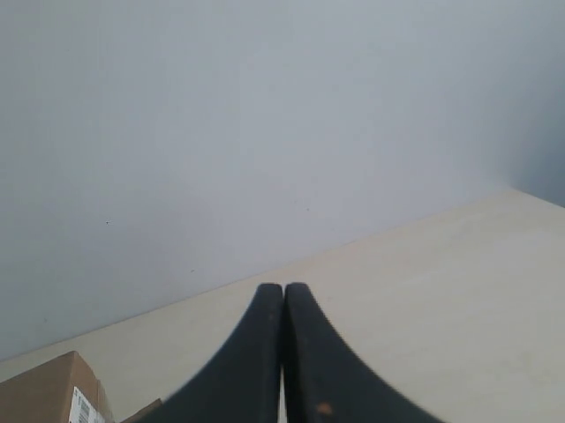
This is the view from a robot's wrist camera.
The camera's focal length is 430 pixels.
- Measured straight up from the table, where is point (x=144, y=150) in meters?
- 0.252 metres
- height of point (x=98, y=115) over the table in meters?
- 0.318 metres
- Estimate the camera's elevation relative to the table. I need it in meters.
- 0.310 metres
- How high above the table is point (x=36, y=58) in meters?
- 0.409 metres
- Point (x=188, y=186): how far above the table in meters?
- 0.181 metres
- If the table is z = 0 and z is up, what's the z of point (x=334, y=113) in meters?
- 0.219 metres
